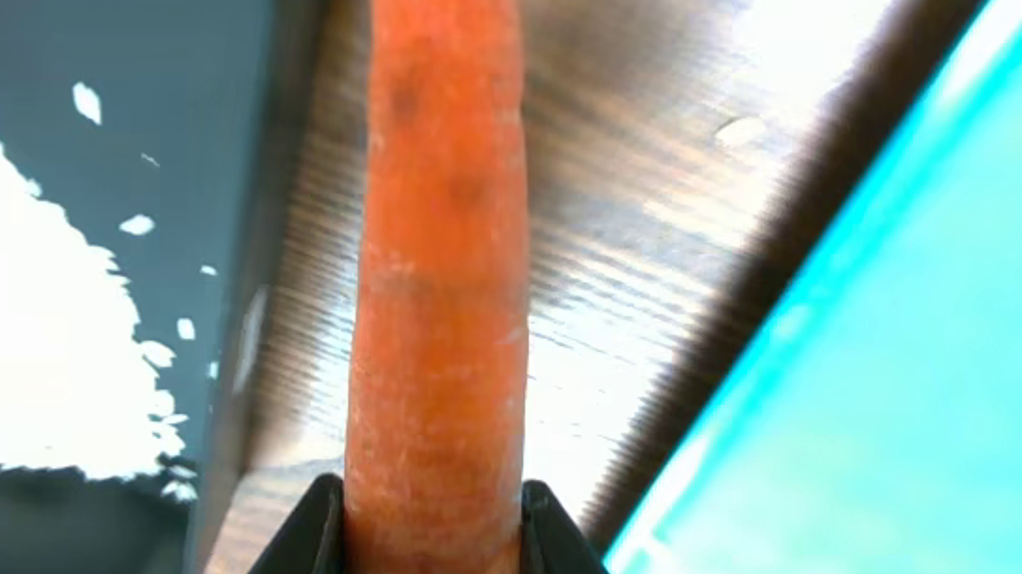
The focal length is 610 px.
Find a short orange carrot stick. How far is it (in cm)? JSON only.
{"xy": [441, 311], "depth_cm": 6.7}
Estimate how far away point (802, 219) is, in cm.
11.9
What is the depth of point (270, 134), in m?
0.13
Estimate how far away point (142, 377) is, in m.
0.17
